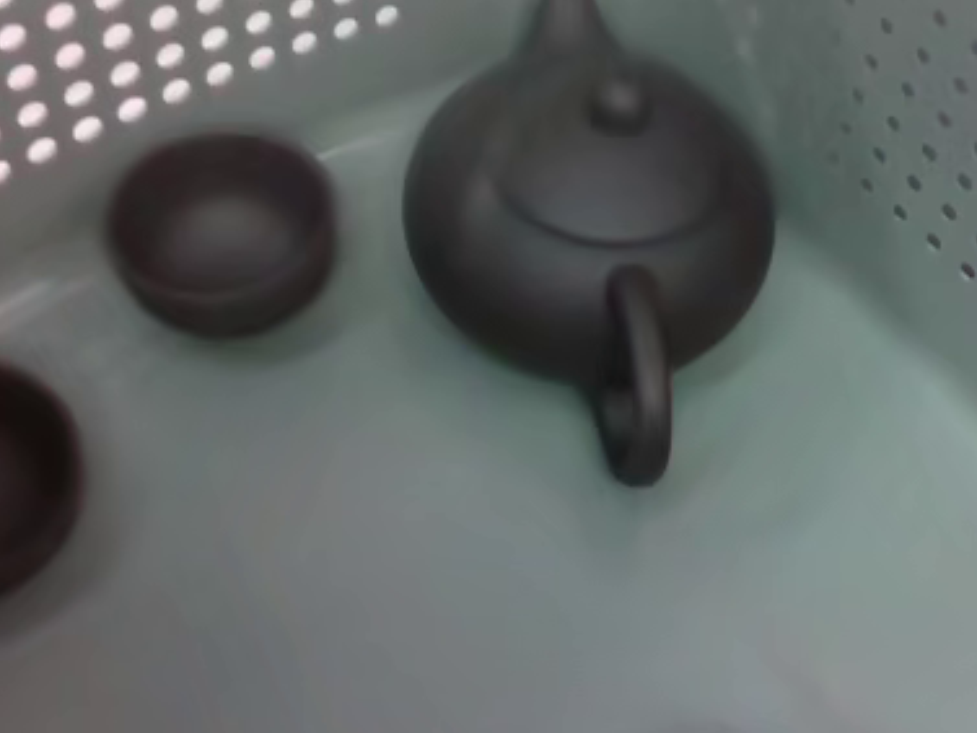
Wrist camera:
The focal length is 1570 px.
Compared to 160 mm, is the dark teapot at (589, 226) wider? no
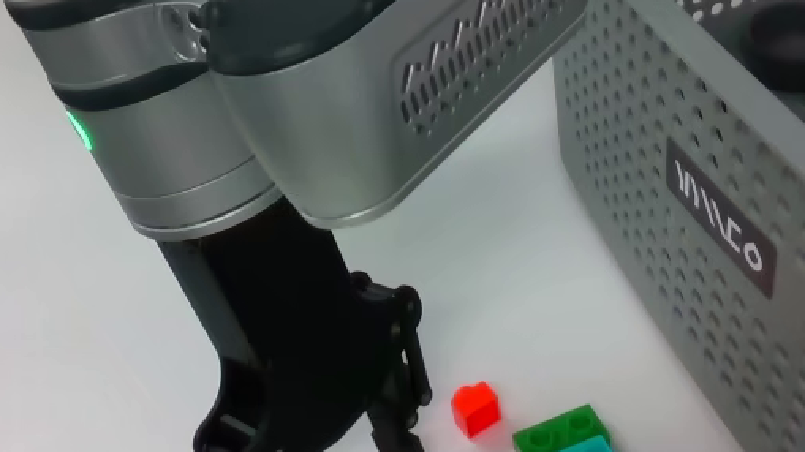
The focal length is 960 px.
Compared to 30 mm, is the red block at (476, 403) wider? no
